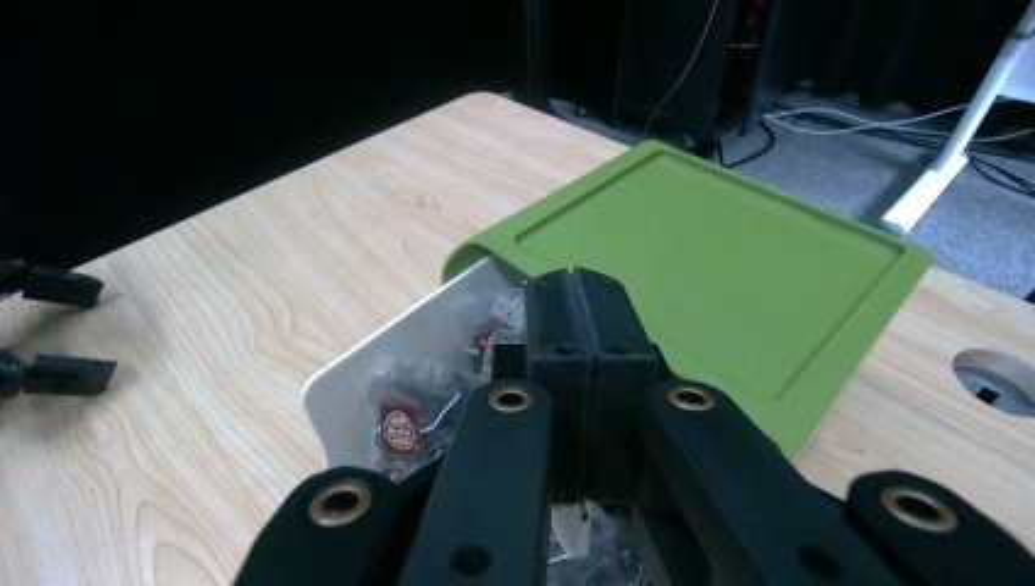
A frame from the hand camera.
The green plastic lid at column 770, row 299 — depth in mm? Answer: 194
